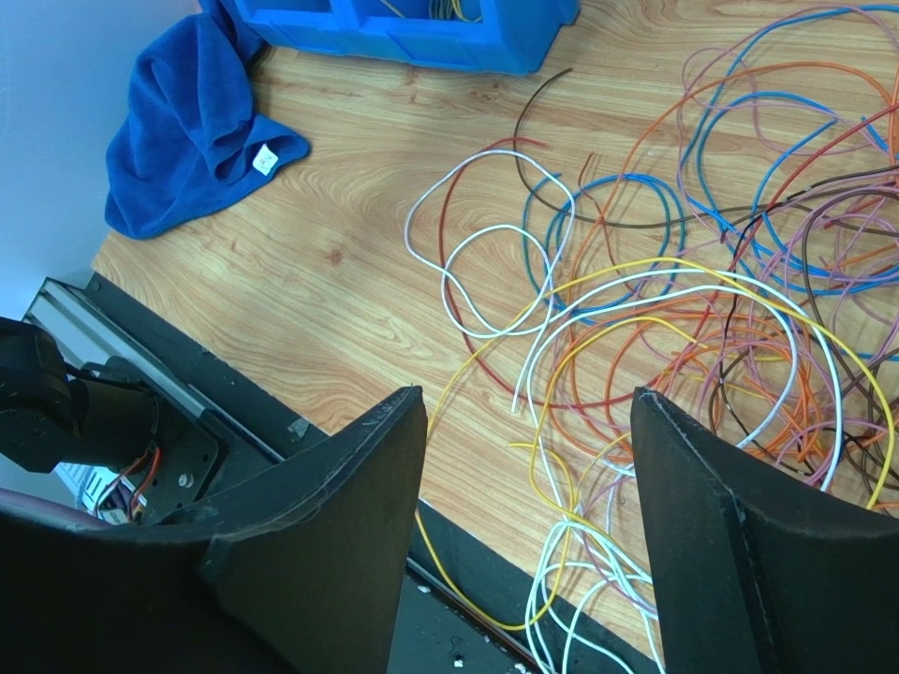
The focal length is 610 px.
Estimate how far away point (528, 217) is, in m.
0.396
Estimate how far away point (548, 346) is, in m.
0.361
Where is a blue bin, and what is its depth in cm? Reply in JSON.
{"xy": [500, 43], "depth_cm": 38.5}
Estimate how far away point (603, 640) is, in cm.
29.7
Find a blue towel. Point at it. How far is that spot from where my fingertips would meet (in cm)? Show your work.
Where the fingertips would meet: at (525, 404), depth ≈ 14.9 cm
Blue towel: at (196, 146), depth ≈ 58.9 cm
Ahead = object depth - fingertip depth = 58.9 - 14.9 = 44.0 cm
Right of the fingertips ≈ -32.6 cm
Down from the fingertips ≈ -20.2 cm
Distance = sqrt(ahead^2 + right^2 + down^2) = sqrt(44.0^2 + (-32.6)^2 + (-20.2)^2) = 58.4 cm
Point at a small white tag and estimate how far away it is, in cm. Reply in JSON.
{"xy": [267, 160], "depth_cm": 52.8}
